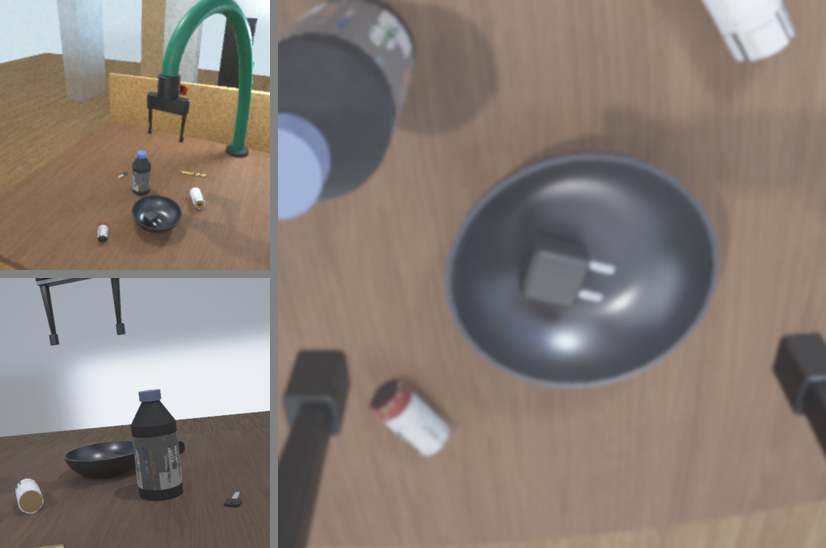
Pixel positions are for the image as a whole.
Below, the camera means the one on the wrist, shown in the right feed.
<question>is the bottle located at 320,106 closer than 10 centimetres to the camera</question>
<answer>no</answer>
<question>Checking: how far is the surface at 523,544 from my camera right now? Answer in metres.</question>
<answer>Roughly 1.532 metres.</answer>
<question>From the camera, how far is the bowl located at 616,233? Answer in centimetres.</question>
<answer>That's 37.3 centimetres.</answer>
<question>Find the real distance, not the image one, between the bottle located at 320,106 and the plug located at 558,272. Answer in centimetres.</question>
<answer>Straight line: 17.9 centimetres.</answer>
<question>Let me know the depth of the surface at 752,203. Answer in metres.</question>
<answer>Depth: 0.375 metres.</answer>
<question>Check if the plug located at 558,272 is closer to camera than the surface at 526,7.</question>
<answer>no</answer>
